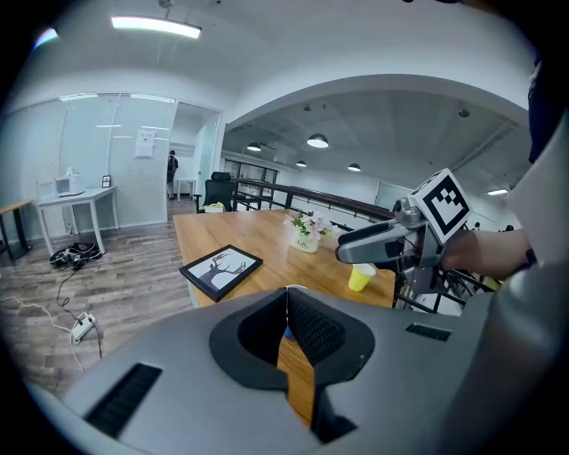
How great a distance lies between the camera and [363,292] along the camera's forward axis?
0.371 meters

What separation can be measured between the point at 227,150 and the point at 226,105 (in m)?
2.820

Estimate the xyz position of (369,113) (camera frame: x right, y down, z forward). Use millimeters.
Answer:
(2102, -2777, 2443)

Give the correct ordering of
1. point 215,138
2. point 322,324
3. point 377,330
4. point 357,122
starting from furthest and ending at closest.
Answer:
point 357,122, point 215,138, point 322,324, point 377,330

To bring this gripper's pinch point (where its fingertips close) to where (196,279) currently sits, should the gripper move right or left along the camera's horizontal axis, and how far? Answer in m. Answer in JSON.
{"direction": "left", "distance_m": 0.234}

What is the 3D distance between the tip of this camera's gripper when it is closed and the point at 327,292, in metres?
0.311

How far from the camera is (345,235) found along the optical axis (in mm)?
245

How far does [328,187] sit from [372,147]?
2.343 meters

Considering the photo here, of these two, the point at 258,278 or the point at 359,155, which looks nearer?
the point at 258,278

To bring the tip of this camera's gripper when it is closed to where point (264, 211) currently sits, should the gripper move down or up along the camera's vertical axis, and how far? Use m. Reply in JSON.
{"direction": "up", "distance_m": 0.156}

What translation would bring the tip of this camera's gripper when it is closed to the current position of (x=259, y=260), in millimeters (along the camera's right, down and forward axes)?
(-94, 68, 324)

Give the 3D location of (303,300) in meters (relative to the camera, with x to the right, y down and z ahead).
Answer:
(0.013, 0.053, 0.086)

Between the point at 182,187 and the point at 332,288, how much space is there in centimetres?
536.7

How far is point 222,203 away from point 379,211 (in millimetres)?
2193

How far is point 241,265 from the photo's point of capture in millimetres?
396

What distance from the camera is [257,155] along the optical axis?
18.238 feet

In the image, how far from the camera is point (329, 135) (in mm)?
4169

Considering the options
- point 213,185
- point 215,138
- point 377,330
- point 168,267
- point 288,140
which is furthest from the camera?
point 288,140

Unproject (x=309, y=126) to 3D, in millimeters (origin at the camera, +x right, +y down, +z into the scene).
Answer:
(838, -3314, 3923)

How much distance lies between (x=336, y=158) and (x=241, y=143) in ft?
13.386

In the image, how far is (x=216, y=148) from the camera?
2475 mm

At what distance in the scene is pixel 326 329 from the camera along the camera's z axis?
6.3 centimetres

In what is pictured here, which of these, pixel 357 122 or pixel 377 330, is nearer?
pixel 377 330

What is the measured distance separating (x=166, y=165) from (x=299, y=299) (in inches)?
121.68

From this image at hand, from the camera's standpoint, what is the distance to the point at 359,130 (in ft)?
10.895

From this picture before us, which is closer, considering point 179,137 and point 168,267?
point 168,267

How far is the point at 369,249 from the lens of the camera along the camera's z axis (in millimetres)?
148
